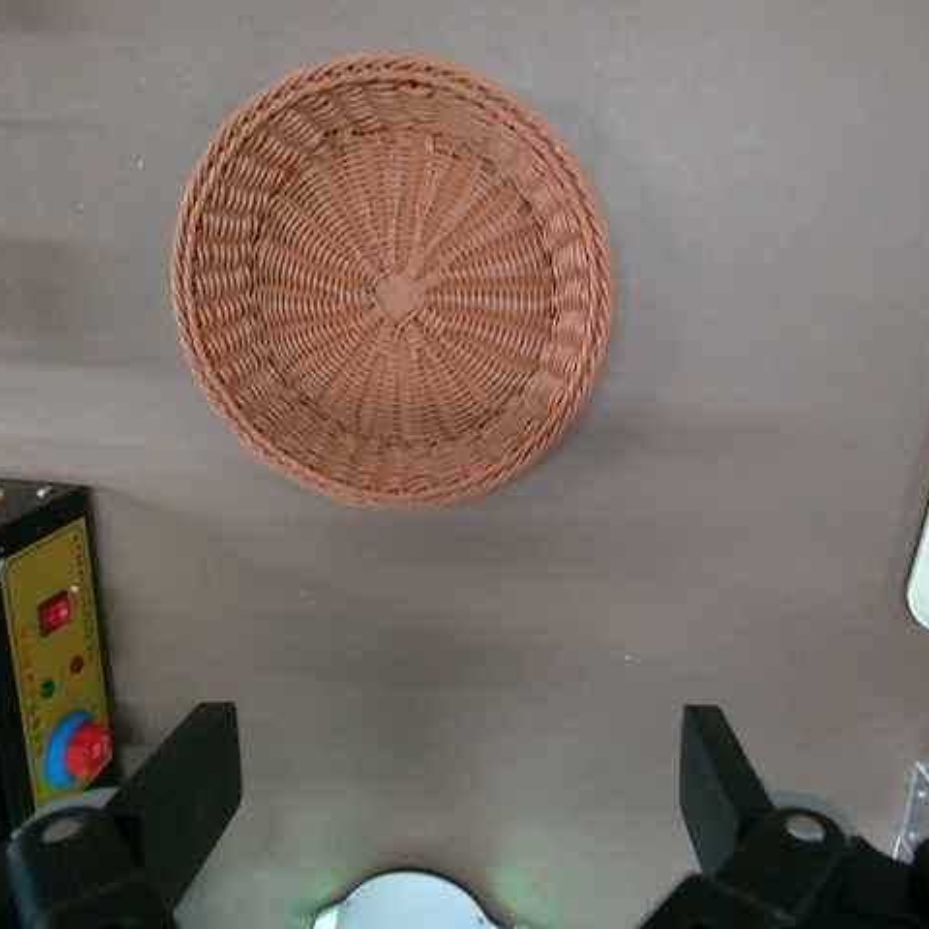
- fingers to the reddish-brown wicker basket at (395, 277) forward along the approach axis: 39.6 cm
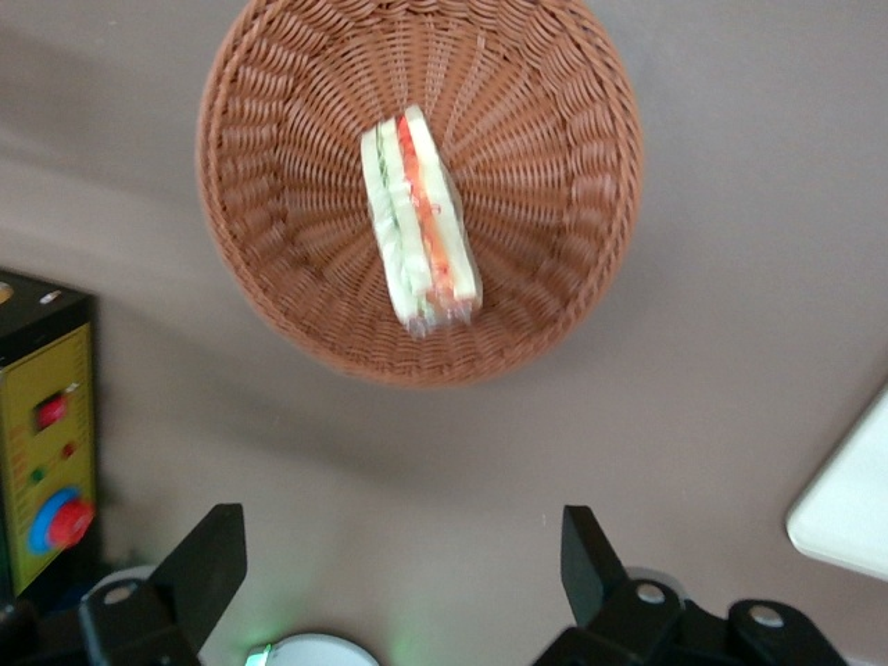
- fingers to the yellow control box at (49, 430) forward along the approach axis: 27.7 cm
